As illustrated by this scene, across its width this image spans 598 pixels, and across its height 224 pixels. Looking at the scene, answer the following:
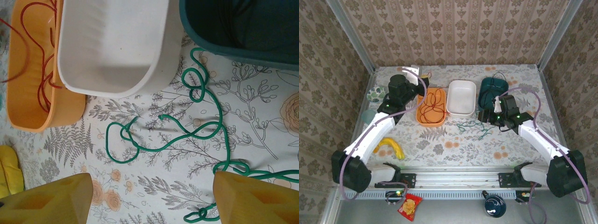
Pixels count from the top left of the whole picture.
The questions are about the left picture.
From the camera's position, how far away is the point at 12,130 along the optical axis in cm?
46.7

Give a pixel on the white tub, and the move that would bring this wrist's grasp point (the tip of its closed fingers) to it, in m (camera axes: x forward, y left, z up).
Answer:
(117, 42), offset (0.178, 0.051, 0.139)

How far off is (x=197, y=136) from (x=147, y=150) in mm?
73

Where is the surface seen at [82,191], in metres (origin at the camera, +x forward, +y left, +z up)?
(0.081, 0.031, -0.036)

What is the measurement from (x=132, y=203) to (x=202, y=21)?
235mm

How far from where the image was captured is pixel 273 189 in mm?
70

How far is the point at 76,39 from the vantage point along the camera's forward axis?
10.05 inches

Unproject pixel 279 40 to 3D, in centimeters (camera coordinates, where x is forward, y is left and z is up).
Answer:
(16.2, -11.6, 6.4)

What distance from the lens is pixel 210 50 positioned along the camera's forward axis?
0.133 m

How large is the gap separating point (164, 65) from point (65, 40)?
0.155 m

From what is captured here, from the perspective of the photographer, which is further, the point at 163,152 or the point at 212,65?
the point at 163,152

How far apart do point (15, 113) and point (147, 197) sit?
28.2 centimetres

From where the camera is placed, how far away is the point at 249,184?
0.074 m

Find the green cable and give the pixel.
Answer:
(160, 149)

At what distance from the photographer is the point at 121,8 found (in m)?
0.269

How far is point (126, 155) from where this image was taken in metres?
0.257

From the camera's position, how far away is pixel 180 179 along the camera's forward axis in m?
0.211

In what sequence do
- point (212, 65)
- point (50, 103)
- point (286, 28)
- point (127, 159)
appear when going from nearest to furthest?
point (286, 28)
point (212, 65)
point (127, 159)
point (50, 103)

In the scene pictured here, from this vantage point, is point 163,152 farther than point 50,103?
No
